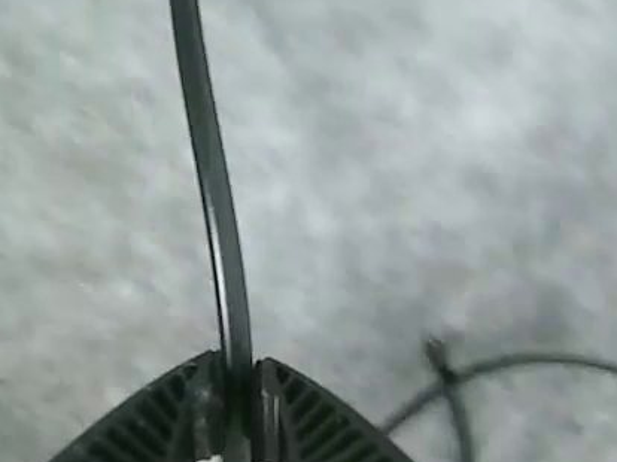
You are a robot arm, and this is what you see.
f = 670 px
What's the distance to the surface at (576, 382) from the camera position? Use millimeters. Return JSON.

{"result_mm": 221}

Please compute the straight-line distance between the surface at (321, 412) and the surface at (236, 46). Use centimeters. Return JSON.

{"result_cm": 10.0}

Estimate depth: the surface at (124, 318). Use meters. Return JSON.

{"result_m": 0.193}

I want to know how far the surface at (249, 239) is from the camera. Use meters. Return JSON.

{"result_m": 0.189}

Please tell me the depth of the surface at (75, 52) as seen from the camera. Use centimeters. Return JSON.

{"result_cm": 16.6}

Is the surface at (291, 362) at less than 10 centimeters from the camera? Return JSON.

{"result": false}

